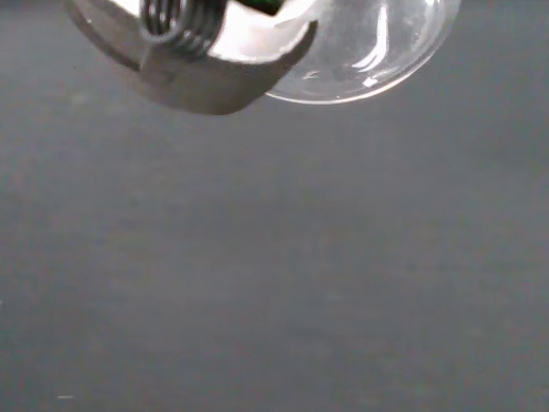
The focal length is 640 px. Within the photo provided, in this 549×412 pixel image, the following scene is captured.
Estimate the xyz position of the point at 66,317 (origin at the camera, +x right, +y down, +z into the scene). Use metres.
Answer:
(-0.088, 0.047, 0.272)

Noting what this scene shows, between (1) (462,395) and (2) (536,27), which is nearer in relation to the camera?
(1) (462,395)

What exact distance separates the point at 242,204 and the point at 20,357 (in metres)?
0.11

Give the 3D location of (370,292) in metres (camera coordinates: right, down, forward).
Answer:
(0.040, 0.036, 0.267)

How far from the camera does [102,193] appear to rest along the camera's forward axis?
0.31 meters

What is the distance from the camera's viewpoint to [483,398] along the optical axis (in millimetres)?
239

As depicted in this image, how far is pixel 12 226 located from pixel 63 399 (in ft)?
0.30

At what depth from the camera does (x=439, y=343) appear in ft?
0.83

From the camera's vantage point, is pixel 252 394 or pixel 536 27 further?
pixel 536 27

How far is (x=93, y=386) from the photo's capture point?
254 mm

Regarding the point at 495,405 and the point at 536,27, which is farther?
the point at 536,27

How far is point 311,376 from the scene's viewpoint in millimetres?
249

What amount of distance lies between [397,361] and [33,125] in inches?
8.60

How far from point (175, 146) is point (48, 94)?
8.4 cm

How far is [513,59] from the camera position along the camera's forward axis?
33.1 centimetres

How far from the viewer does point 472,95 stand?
0.32m

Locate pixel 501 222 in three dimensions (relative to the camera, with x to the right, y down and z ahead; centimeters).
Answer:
(9.7, 0.7, 27.9)

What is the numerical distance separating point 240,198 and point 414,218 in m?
0.08

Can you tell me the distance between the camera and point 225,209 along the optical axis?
0.30 m

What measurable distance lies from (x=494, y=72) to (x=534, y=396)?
16.4 centimetres

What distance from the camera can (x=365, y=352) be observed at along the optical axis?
25.3 cm
